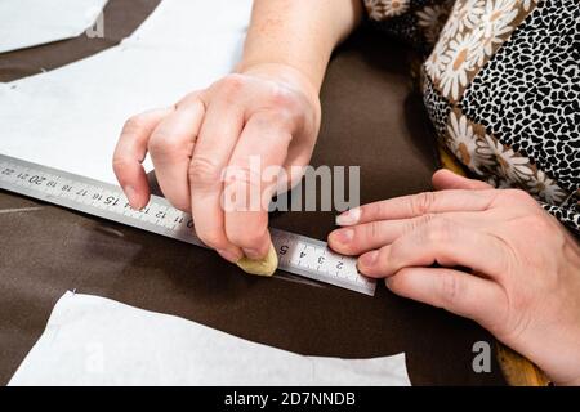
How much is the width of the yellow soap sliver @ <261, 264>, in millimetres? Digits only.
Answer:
20
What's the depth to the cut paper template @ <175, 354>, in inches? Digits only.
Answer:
11.1
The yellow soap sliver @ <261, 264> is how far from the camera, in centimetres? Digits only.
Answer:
31.3
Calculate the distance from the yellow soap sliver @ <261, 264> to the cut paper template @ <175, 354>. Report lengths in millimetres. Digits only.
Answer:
64
